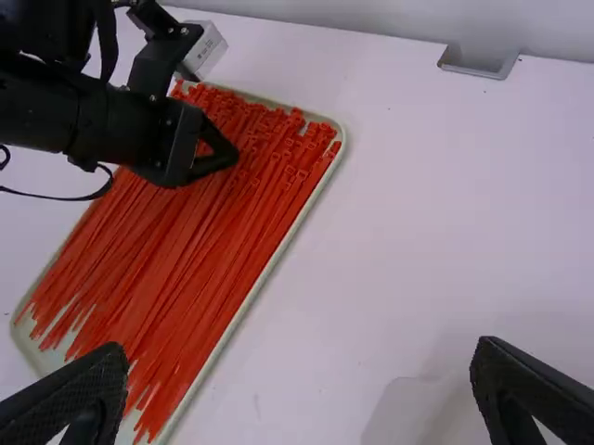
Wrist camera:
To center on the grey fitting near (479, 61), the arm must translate right.
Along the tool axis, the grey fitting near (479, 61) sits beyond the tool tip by thirty-one centimetres.
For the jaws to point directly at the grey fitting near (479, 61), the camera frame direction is up.
